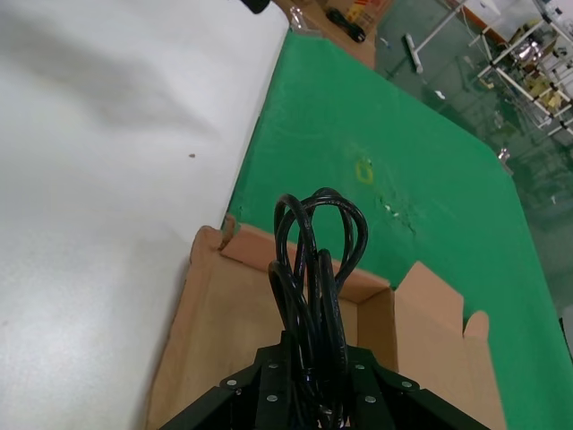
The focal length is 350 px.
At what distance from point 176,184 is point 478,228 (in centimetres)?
52.1

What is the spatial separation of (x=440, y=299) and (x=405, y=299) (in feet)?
0.256

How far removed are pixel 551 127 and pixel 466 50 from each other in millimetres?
1293

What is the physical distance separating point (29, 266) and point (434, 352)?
396mm

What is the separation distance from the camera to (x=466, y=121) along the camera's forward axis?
3041 mm

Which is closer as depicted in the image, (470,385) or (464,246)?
(470,385)

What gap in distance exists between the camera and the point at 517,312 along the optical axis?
0.554 m

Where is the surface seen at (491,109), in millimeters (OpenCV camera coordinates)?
(2008, -1064, 3444)

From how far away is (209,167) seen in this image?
0.396m

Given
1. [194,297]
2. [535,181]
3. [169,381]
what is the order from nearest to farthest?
[169,381] → [194,297] → [535,181]

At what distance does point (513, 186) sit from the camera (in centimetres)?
77.4

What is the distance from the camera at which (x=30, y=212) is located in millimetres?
286

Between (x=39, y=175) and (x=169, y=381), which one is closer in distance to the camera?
(x=169, y=381)

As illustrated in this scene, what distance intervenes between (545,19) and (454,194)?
3778 mm

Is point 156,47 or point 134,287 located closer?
point 134,287

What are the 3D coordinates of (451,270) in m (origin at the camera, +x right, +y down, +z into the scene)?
(0.243, 0.080, 0.521)

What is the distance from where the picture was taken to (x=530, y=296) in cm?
59.3

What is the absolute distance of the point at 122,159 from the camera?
349 millimetres

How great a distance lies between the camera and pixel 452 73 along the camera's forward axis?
3.433 metres

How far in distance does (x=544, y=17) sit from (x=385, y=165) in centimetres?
389.5

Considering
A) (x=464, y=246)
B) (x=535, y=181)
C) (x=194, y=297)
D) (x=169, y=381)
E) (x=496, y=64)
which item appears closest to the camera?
(x=169, y=381)

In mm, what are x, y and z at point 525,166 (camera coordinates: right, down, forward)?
(2159, -465, 3168)

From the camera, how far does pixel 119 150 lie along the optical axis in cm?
35.3
